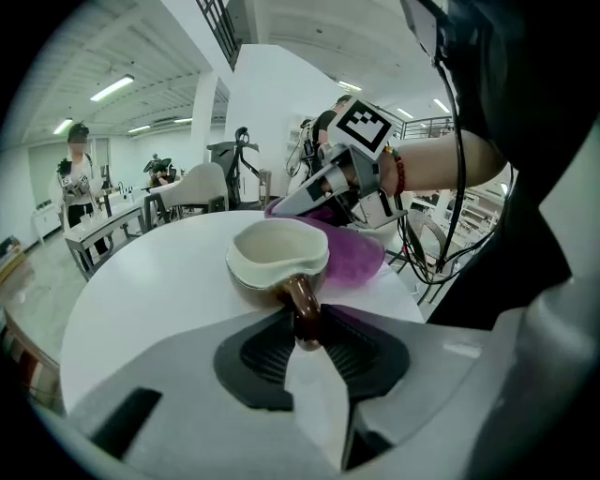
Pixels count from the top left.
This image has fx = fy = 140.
<question>Is point (297, 217) located more distant from the camera compared to the brown handle @ (303, 303)?</question>
<answer>Yes.</answer>
<question>Is point (254, 179) located more distant from the camera compared to point (292, 108)?</question>
<answer>No.</answer>
<question>Is point (347, 112) located more distant from the camera compared to point (395, 152)?</question>
<answer>No.</answer>
